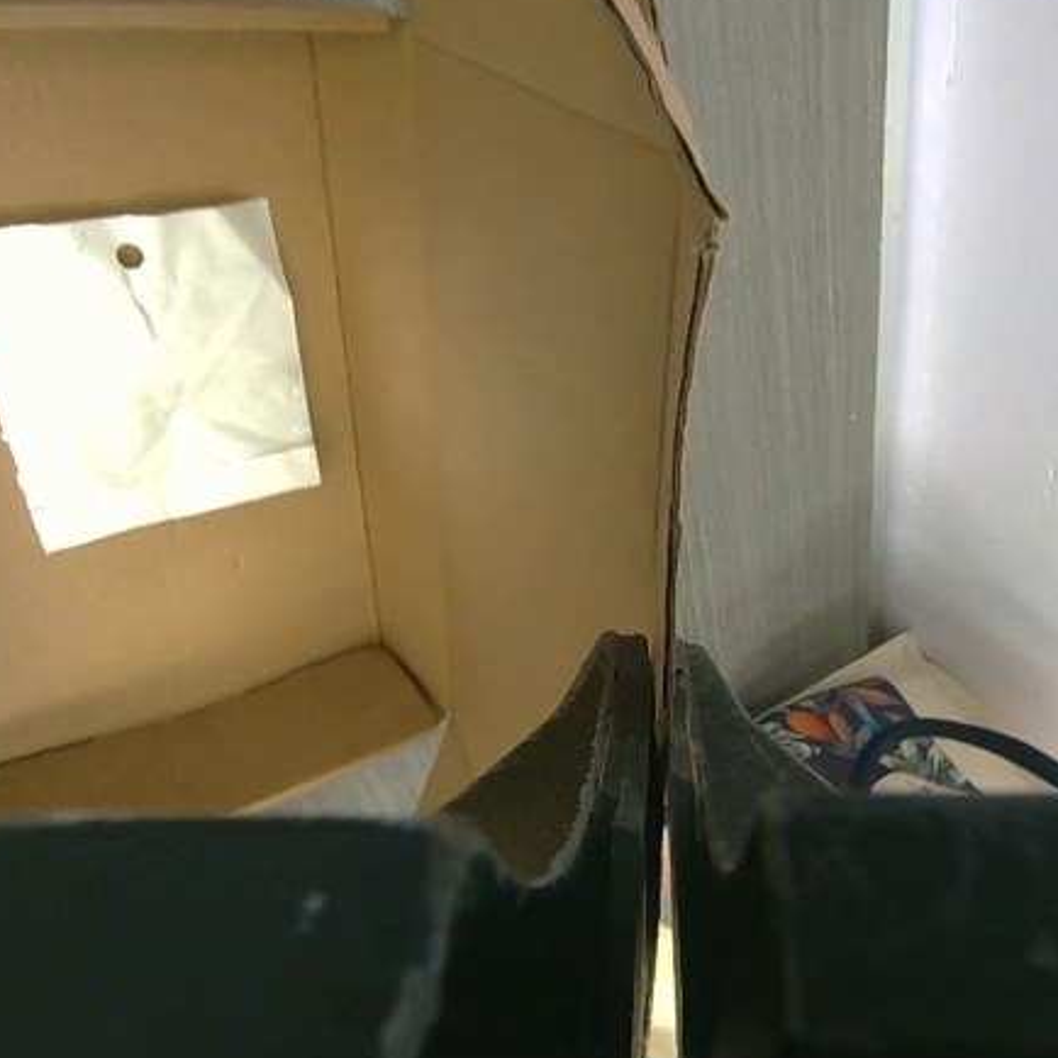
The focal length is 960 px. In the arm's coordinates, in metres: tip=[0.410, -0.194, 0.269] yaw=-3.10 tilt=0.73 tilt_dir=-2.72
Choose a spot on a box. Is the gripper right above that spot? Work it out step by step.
Box: at (442, 359)
Where the gripper would land: (151, 252)
Error right in the picture: about 0.054 m
Error up in the picture: about -0.023 m
Picture right, in the arm's axes = (cos(yaw), sin(yaw)) = (cos(-3.10), sin(-3.10)) = (-0.999, -0.042)
Picture up, in the arm's axes = (-sin(yaw), cos(yaw)) = (0.042, -0.999)
Move = error right * picture right + error up * picture up = 0.054 * (-0.999, -0.042) + (-0.023) * (0.042, -0.999) = (-0.055, 0.021) m
Target = tip + move = (0.410, -0.194) + (-0.055, 0.021) = (0.355, -0.173) m
Length of the move = sqrt((-0.055)^2 + 0.021^2) = 0.059 m
Lined up (within 0.02 m)? 0.059 >= 0.02, so no
